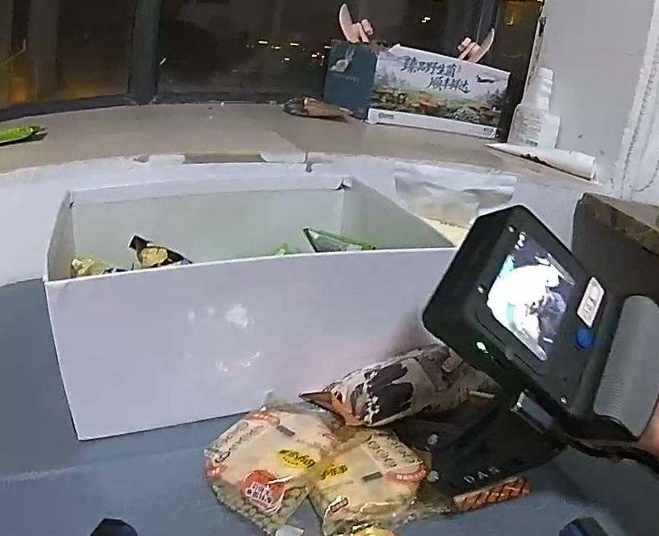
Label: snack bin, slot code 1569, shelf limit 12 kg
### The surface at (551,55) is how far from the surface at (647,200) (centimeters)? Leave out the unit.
33.7

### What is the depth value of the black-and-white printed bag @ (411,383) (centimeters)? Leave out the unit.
32.3

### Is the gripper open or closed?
I can't tell for certain, because the gripper's jaws aren't clearly visible.

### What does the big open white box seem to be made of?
It seems to be made of cardboard.

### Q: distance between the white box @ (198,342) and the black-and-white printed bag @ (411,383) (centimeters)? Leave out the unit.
14.1

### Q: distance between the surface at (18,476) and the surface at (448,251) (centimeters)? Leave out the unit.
33.3

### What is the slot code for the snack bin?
The slot code is 1569.

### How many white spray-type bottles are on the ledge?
Just one

